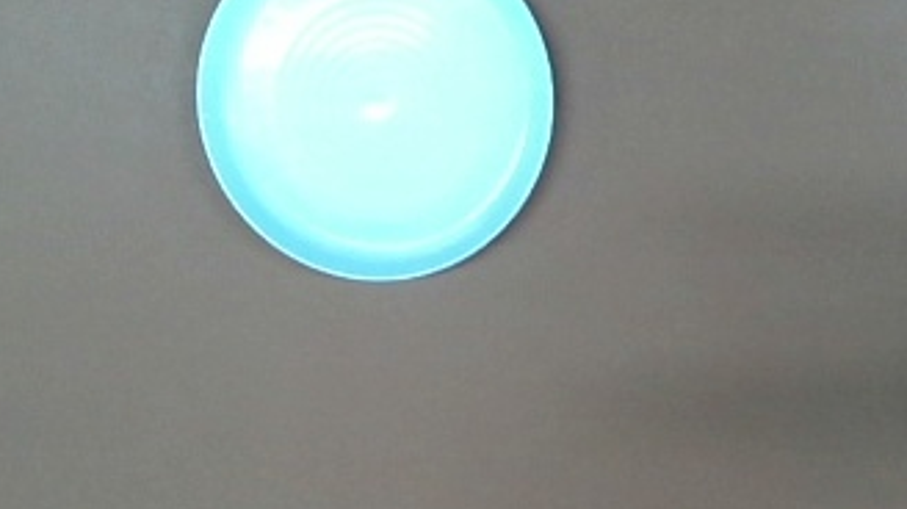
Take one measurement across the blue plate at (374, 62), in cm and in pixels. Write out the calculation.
Real size ≈ 18.7 cm
Edge pixels: (197, 96), (551, 96)
Size in pixels = 551 - 197 = 354 px
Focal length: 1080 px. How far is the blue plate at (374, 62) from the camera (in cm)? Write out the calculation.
Distance from the camera = focal length · real size / size in pixels = 1080 · 18.7 / 354 = 57.1 cm
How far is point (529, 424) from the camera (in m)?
0.616
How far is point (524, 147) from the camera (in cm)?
57.1
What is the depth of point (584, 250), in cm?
59.3
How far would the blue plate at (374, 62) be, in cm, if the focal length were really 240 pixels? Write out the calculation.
Distance from the camera = focal length · real size / size in pixels = 240 · 18.7 / 354 = 12.7 cm
